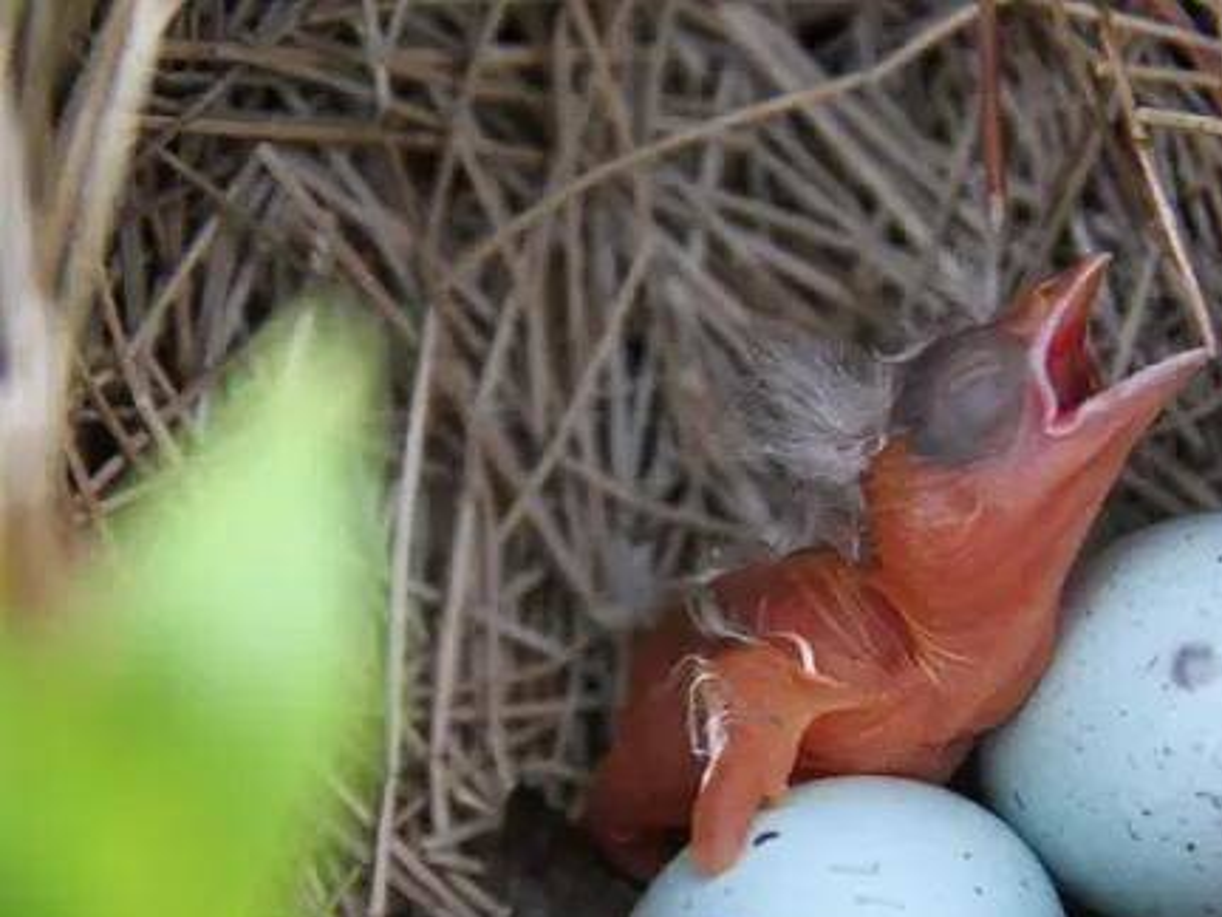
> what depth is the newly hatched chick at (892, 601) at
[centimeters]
Approximately 15.3 centimeters
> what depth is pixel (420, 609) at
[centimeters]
Approximately 16.2 centimeters
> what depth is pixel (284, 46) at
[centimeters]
Approximately 15.7 centimeters
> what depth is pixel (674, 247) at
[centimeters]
Approximately 16.9 centimeters
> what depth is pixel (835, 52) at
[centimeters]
Approximately 17.1 centimeters
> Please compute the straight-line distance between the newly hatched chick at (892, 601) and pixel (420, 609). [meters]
Approximately 0.025 meters
